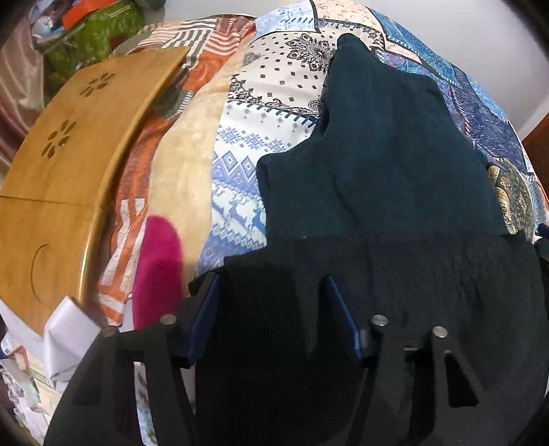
Question: Looking at this photo, what's the depth of the bed seen at (245, 143)?
Answer: The bed seen at (245, 143) is at a depth of 179 millimeters.

Question: Depth check: which is nearer the camera, the surface at (348, 77) or the surface at (240, 178)?
Answer: In the depth comparison of the surface at (348, 77) and the surface at (240, 178), the closer one is the surface at (240, 178).

Question: Estimate the distance between the camera and the surface at (116, 176).
Answer: The surface at (116, 176) appears at a camera distance of 197 millimeters.

Question: Estimate how far from the lens the surface at (441, 169) is.
Answer: As far as I can tell, the surface at (441, 169) is 164 millimeters from the camera.

Question: What's the depth of the surface at (111, 217) in this frame?
Answer: The surface at (111, 217) has a depth from the camera of 198 millimeters.

